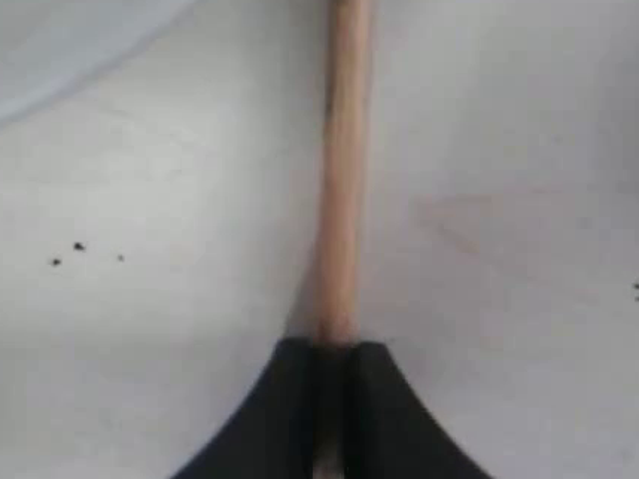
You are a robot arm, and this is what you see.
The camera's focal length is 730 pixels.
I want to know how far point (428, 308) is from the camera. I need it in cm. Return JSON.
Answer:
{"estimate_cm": 12.0}
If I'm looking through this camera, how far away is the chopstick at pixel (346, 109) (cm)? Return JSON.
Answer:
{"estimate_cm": 11.1}
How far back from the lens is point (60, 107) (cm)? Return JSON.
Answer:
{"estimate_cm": 11.4}
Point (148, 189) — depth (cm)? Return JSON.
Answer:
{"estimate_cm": 11.7}
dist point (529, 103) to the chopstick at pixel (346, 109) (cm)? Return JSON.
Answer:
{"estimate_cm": 2.8}
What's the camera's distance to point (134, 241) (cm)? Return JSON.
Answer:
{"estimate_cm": 11.9}
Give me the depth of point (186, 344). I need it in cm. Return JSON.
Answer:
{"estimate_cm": 12.4}
